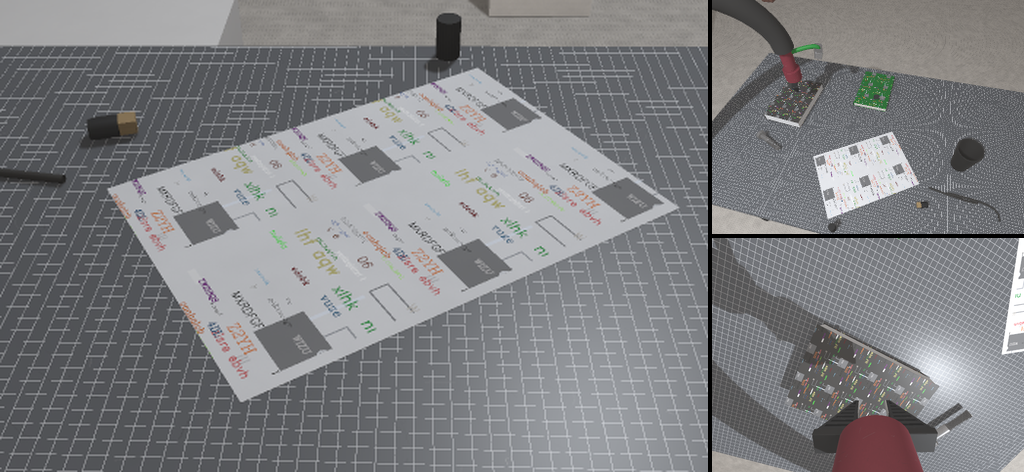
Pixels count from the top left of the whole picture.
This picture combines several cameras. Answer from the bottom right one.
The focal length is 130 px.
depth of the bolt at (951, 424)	262 mm
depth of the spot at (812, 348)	193 mm
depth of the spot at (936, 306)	212 mm
